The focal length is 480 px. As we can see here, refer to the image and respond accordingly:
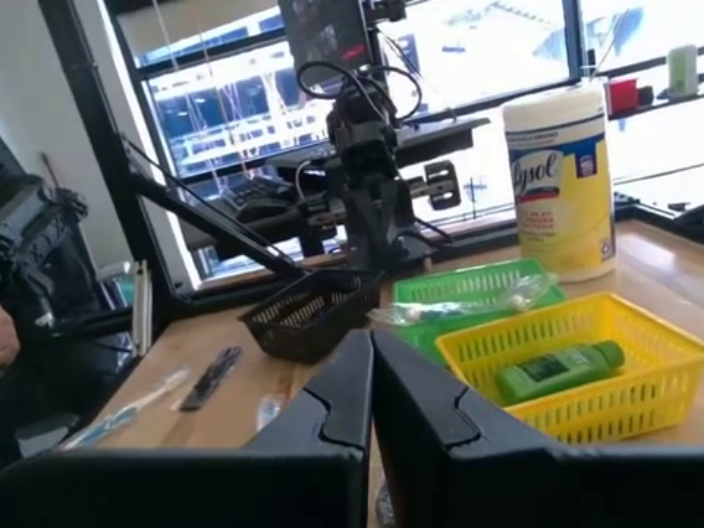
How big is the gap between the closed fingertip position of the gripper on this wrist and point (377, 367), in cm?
2.2

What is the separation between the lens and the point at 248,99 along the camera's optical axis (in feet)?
10.365

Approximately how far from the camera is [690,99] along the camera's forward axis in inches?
79.94

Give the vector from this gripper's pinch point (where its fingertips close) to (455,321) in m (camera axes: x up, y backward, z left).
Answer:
(-0.031, -0.302, -0.082)

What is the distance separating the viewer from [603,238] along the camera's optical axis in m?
0.538

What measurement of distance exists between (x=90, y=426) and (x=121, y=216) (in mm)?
326

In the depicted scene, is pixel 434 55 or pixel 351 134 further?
pixel 434 55

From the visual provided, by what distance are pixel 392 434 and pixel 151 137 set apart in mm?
3513

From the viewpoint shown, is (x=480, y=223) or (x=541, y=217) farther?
(x=480, y=223)

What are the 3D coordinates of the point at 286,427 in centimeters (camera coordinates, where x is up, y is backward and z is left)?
(-2.2, -6.3, 0.9)

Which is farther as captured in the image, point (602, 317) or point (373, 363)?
point (602, 317)

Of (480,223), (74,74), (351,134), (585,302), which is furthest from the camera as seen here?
(480,223)

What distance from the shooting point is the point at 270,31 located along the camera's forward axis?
294.2cm

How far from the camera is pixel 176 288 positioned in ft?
2.447

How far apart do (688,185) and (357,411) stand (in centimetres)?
370.5

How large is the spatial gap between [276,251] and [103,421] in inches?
14.79

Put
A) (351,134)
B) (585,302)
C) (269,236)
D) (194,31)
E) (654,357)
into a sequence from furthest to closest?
(194,31) → (269,236) → (351,134) → (585,302) → (654,357)

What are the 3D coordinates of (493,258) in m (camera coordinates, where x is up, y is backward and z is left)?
(0.007, -0.678, -0.197)

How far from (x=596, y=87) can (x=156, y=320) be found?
2.106ft

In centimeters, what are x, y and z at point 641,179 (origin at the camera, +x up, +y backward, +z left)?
(55.6, -321.8, -190.7)

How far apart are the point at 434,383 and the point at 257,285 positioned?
71.1cm

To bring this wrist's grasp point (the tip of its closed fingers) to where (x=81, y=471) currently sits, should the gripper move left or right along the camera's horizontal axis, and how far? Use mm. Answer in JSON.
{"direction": "left", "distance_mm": 25}

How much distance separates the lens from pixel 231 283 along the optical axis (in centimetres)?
79.4

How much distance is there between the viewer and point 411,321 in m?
0.389

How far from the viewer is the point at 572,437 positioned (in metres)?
0.309

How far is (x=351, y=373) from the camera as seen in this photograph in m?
0.081

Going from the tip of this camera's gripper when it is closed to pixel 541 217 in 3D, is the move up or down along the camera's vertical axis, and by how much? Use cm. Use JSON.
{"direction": "up", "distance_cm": 7.0}
